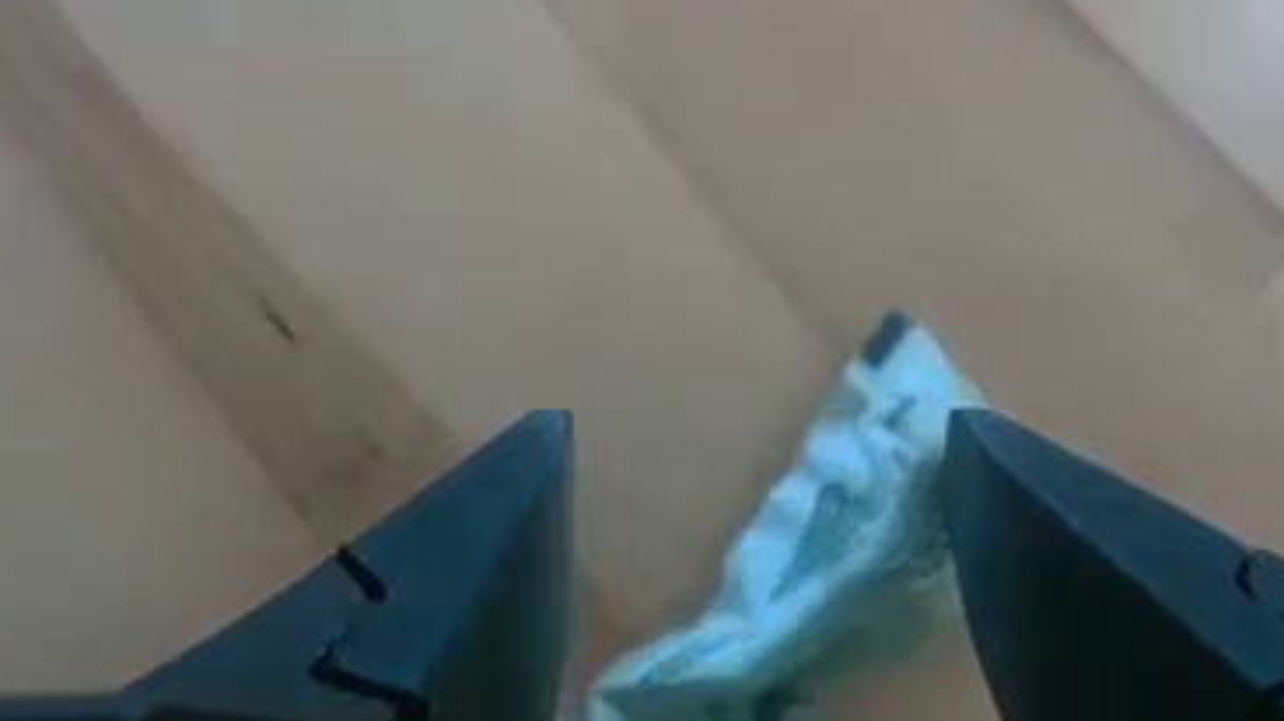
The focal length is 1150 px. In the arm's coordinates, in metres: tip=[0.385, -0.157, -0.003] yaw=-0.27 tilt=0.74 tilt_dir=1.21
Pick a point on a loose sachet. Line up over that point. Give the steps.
Loose sachet: at (788, 572)
Going straight down, the gripper lands at: (791, 473)
Gap right in the image ≈ 0.000 m
Gap up in the image ≈ -0.009 m
Image right, in the arm's axes = (cos(yaw), sin(yaw)) = (cos(-0.27), sin(-0.27)) = (0.964, -0.267)
Image up, in the arm's axes = (-sin(yaw), cos(yaw)) = (0.267, 0.964)
Move = gap right × image right + gap up × image up = 0.000 × (0.964, -0.267) + (-0.009) × (0.267, 0.964) = (-0.002, -0.009) m
New position = tip + move = (0.385, -0.157) + (-0.002, -0.009) = (0.383, -0.166) m
Length of the move = √((-0.002)² + (-0.009)²) = 0.009 m
Already lined up (within 0.02 m)? 0.009 < 0.02, so yes
